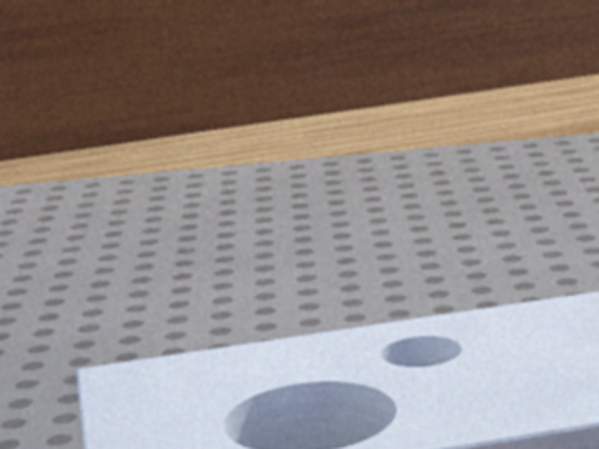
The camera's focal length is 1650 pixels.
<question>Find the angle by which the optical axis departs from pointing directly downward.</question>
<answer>around 73 deg</answer>
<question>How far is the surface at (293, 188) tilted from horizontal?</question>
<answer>around 0 deg</answer>
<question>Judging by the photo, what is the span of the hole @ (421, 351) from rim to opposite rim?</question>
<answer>around 1.5 centimetres</answer>
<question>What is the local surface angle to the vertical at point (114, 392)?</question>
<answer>around 90 deg</answer>
